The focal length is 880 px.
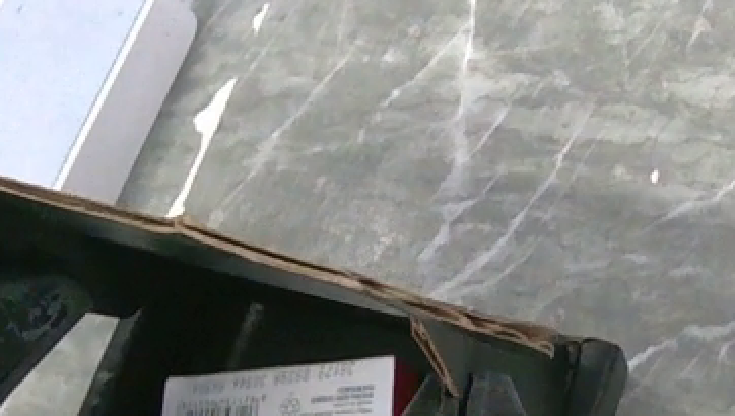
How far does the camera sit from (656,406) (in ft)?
0.660

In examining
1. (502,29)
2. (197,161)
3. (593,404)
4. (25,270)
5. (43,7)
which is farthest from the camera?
(43,7)

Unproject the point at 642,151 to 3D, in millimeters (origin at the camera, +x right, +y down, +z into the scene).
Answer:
(74, -15, 230)

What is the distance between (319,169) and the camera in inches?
10.87

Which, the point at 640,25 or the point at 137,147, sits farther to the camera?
the point at 137,147

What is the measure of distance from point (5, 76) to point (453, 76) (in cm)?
15.6

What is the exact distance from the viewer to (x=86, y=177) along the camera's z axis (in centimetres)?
29.6

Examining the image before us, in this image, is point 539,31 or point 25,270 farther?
point 539,31

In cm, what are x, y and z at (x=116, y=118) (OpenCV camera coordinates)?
(-7.8, -2.8, 30.1)

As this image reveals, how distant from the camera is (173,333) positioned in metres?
0.251

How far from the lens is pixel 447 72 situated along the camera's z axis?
270 millimetres

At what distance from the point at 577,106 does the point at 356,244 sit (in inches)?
2.93

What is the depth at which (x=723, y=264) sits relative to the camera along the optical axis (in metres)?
0.208

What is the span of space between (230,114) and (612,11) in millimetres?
127

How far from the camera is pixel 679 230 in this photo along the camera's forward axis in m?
0.217

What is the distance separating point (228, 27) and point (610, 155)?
5.80 inches

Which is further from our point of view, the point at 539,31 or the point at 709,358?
the point at 539,31

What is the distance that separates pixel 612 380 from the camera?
195 millimetres

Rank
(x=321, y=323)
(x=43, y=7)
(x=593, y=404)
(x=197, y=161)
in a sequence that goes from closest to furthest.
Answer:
(x=593, y=404) < (x=321, y=323) < (x=197, y=161) < (x=43, y=7)

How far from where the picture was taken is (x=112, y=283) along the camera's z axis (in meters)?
0.231

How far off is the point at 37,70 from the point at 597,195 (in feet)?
0.634

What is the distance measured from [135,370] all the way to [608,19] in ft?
0.537

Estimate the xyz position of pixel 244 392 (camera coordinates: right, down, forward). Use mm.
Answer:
(-31, 48, 231)
